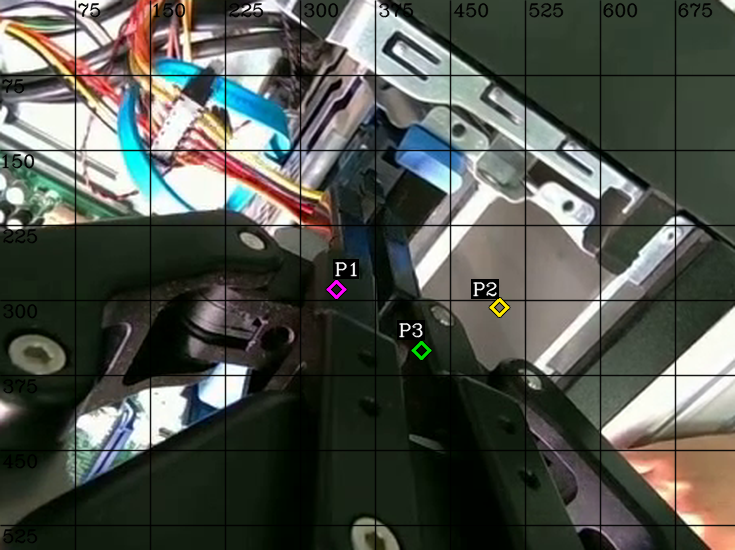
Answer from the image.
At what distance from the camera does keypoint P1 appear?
0.111 m
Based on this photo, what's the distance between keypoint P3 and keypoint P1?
0.019 m
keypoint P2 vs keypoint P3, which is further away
keypoint P2
